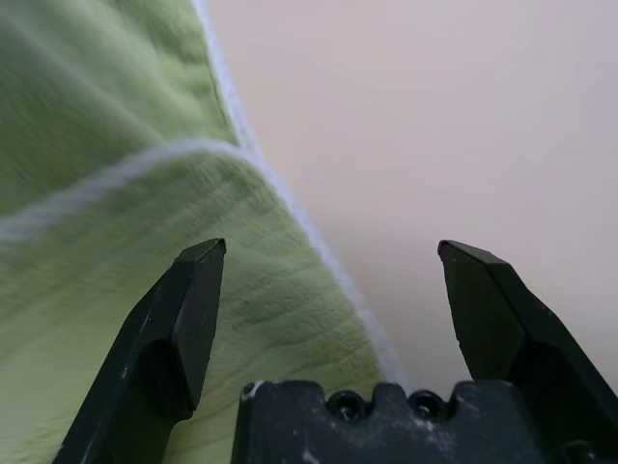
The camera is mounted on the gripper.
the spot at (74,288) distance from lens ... 14.8 centimetres
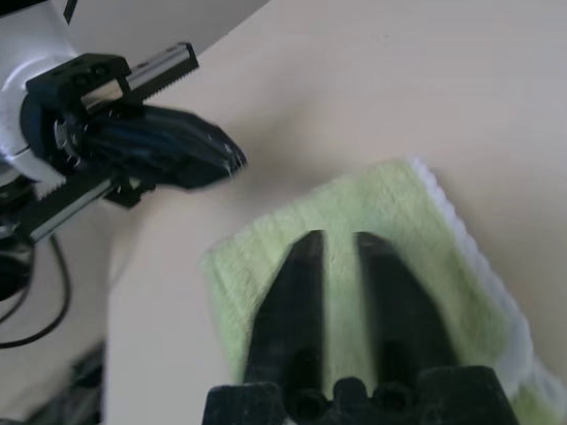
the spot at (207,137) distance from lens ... 19.3 centimetres
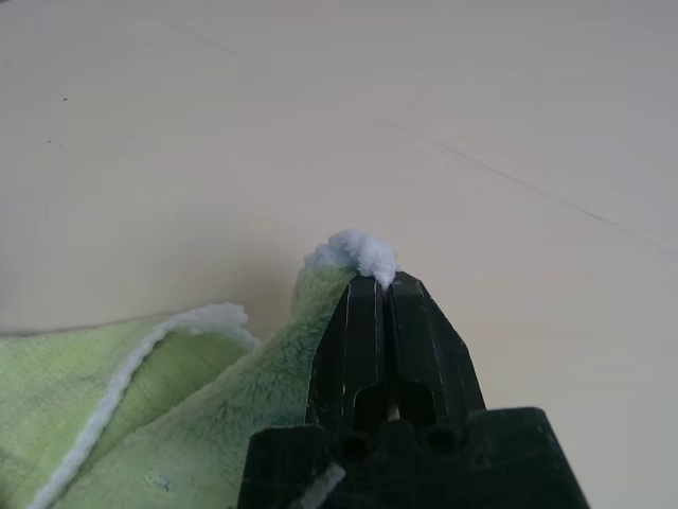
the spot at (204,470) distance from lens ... 15.8 centimetres
